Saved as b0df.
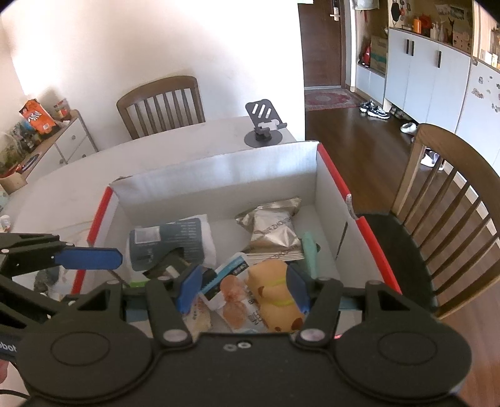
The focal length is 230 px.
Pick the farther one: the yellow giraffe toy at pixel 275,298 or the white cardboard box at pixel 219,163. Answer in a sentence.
Given the yellow giraffe toy at pixel 275,298 and the white cardboard box at pixel 219,163, the farther one from the lens is the white cardboard box.
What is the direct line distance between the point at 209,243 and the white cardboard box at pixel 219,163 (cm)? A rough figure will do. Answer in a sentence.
distance from the point at 209,243 to the white cardboard box at pixel 219,163 is roughly 9 cm
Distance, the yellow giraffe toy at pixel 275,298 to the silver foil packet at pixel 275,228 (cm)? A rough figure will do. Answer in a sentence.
The segment joining the yellow giraffe toy at pixel 275,298 and the silver foil packet at pixel 275,228 has a length of 9 cm.
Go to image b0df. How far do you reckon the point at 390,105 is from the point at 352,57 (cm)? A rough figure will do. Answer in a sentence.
The segment joining the point at 390,105 and the point at 352,57 has a length of 80 cm.
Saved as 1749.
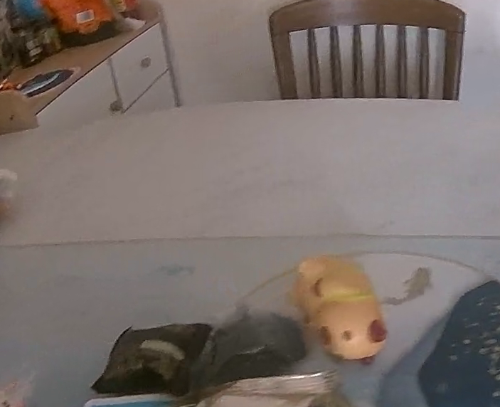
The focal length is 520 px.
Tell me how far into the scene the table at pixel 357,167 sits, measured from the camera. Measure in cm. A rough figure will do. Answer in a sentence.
In camera coordinates, the table at pixel 357,167 has a depth of 53 cm.
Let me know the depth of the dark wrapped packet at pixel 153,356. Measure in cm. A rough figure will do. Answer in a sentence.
The z-distance from the camera to the dark wrapped packet at pixel 153,356 is 31 cm.
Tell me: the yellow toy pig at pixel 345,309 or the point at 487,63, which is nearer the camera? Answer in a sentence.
Looking at the yellow toy pig at pixel 345,309 and the point at 487,63, the camera sits closer to the yellow toy pig at pixel 345,309.
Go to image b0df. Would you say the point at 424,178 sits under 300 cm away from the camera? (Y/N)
Y
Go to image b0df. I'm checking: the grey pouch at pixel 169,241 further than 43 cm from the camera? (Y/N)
N
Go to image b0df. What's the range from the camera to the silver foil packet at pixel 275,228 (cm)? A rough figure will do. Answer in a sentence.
The silver foil packet at pixel 275,228 is at a depth of 26 cm.
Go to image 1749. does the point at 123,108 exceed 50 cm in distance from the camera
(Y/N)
Y
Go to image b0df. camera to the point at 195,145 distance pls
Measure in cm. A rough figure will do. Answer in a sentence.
From the lens, the point at 195,145 is about 51 cm away.
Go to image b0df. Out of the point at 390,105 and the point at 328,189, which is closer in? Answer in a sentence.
Between the point at 390,105 and the point at 328,189, the one that comes first in depth is the point at 328,189.
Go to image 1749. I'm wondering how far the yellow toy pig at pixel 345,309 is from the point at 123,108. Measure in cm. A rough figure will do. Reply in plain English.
Straight-line distance, the point at 123,108 to the yellow toy pig at pixel 345,309: 94 cm.
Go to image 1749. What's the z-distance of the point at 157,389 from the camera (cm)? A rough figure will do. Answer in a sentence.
The range from the camera to the point at 157,389 is 31 cm.
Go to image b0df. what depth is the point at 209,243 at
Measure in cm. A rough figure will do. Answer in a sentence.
The point at 209,243 is at a depth of 26 cm.
